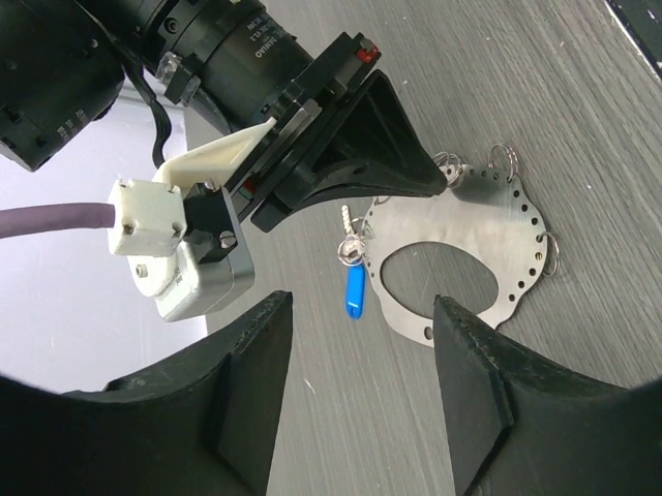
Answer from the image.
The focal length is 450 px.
Is the spot at [66, 30] nearer than 300 millimeters to the camera or not?
Options: Yes | No
Answer: Yes
the depth at the spot at [140, 373]?
Options: 86 millimeters | 146 millimeters
Answer: 86 millimeters
If I'm looking through this camera, how far away is the spot at [439, 80]?
Options: 296 millimeters | 1412 millimeters | 646 millimeters
Answer: 296 millimeters
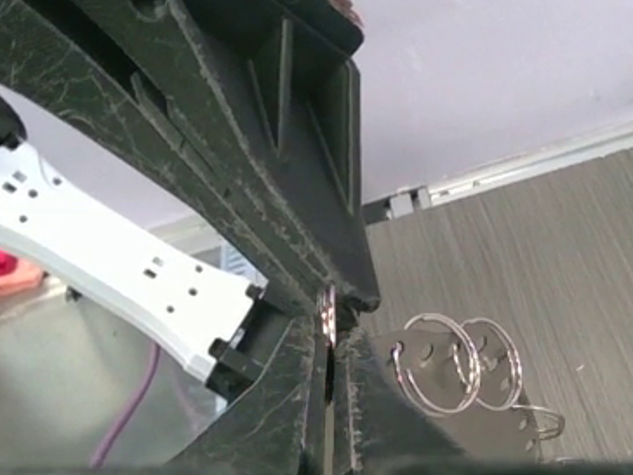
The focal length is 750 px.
Is the spot at [386, 89] nearer than 1000 millimeters to the camera or not?
Options: No | Yes
Answer: Yes
the depth at the spot at [13, 406]?
Options: 732 millimeters | 1110 millimeters | 482 millimeters | 1684 millimeters
Answer: 732 millimeters
If I'm looking through this camera, how far away is the spot at [181, 308]?
Options: 485 millimeters | 268 millimeters
Answer: 485 millimeters
